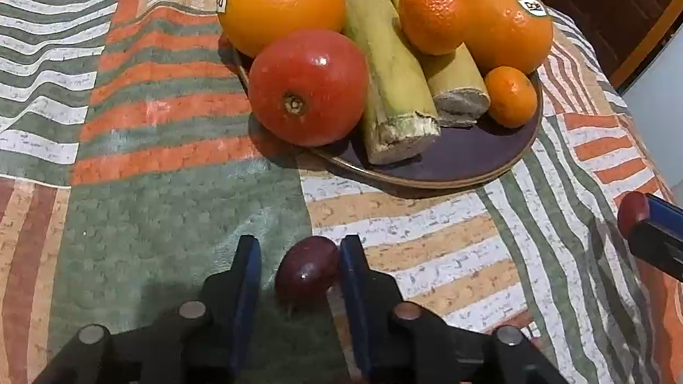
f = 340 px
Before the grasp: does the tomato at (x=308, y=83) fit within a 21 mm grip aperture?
no
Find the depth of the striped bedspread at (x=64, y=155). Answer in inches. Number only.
5.6
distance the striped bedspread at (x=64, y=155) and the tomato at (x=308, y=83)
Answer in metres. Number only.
0.127
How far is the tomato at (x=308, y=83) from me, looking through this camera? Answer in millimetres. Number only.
116
